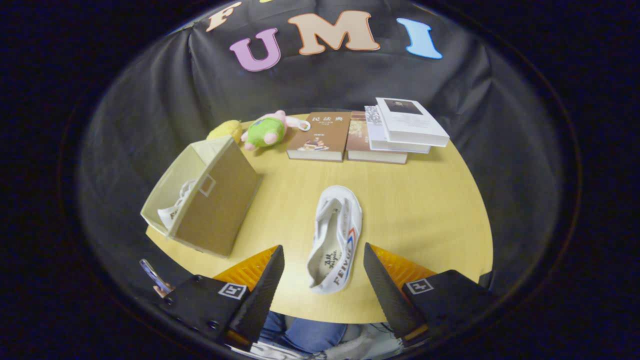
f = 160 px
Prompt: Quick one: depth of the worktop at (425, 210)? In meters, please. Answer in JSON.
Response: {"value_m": 0.318}

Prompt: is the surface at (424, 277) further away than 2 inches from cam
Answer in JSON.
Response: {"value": true}

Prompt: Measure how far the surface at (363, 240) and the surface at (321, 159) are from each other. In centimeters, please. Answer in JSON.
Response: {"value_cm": 27.9}

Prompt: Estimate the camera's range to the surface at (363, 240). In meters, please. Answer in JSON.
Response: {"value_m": 0.301}

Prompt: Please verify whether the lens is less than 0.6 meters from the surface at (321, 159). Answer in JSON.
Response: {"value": true}

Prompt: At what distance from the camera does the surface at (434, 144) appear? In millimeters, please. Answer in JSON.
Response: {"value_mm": 338}

